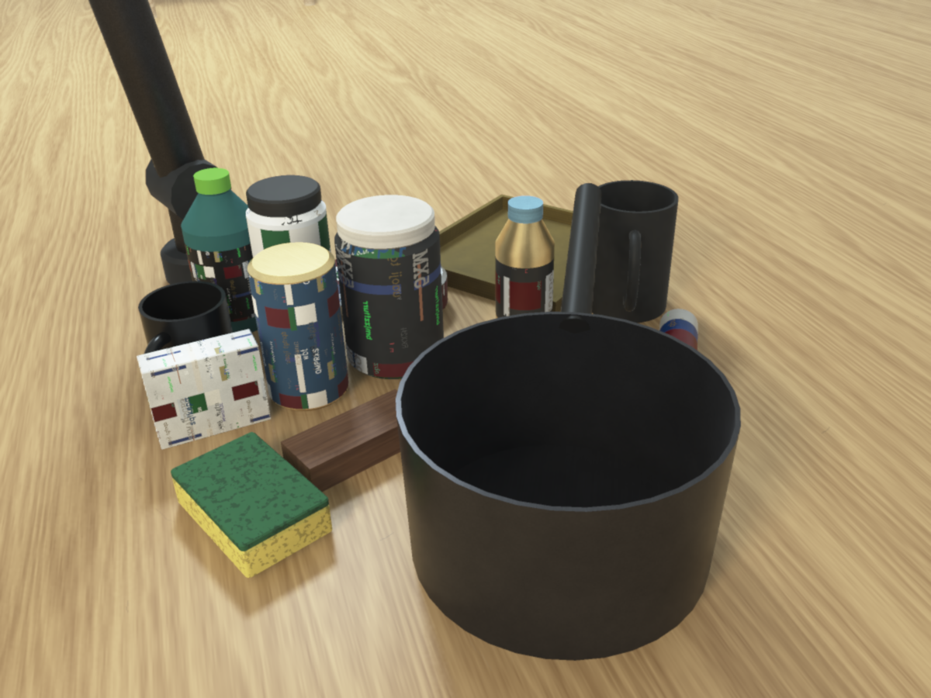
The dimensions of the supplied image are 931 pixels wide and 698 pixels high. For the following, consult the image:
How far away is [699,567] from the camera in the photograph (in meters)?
0.50

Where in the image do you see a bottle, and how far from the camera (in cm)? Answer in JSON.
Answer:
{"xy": [221, 243], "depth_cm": 75.7}

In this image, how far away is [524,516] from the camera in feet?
1.43

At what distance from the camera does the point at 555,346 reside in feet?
2.00

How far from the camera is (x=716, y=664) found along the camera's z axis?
1.601 ft

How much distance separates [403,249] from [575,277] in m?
0.14

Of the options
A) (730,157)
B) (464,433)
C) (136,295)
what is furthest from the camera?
(730,157)

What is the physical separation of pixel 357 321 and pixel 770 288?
1.376 ft

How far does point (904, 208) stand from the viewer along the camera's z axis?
1.02 metres

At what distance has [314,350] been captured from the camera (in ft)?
2.20

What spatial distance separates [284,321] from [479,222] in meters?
0.40

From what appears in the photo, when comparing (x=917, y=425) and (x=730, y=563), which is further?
(x=917, y=425)

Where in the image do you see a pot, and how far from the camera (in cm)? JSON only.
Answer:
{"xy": [567, 446], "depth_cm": 65.0}

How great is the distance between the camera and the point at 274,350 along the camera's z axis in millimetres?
672

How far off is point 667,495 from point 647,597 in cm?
7.3

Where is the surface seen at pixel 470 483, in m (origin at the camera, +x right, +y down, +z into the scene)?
(0.004, 0.095, 0.616)

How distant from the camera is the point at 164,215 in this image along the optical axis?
1049 millimetres

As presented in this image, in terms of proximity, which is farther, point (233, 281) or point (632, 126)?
point (632, 126)

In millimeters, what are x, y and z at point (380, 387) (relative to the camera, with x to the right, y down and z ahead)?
(-71, 32, 729)
